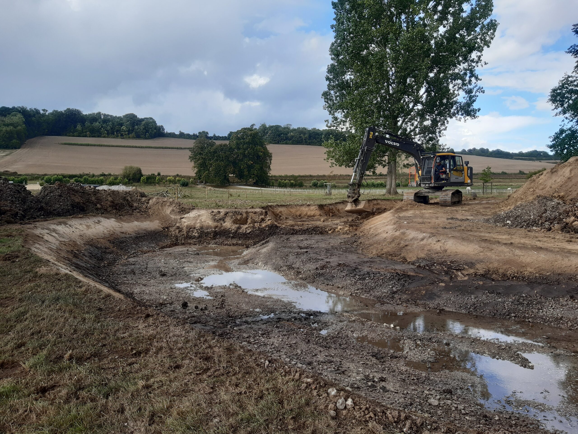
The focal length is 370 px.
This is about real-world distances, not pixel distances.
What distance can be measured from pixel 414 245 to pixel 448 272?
2.25 meters

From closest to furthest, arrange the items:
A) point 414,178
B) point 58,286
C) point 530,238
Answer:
point 58,286 < point 530,238 < point 414,178

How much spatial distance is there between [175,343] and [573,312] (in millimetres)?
7995

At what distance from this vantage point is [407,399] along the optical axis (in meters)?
4.62

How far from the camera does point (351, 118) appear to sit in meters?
29.5

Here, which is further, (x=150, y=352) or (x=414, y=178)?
(x=414, y=178)

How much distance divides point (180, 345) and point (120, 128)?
83.5 meters

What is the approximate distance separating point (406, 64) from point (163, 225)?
1972cm

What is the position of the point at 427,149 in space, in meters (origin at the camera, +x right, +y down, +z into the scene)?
(11.17, -5.49, 29.91)

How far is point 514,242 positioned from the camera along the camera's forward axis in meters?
10.9

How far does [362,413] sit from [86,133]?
83069mm

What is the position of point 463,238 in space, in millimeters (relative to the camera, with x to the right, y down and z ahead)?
(5466, 662, 11602)

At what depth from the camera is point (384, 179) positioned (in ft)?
182

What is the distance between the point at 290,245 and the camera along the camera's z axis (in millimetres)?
14648

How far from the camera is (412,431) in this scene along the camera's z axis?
12.5ft

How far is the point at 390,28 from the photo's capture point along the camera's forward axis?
26609 mm

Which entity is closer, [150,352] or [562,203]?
[150,352]

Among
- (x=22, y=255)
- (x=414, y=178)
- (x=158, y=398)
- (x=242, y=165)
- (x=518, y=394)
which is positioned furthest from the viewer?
(x=242, y=165)

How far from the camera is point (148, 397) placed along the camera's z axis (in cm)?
420

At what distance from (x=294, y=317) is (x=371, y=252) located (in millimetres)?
5758

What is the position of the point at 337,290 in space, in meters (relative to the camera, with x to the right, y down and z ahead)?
(1.34, 2.04, 10.27)

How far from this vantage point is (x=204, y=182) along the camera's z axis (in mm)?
50469

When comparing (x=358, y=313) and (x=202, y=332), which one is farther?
(x=358, y=313)
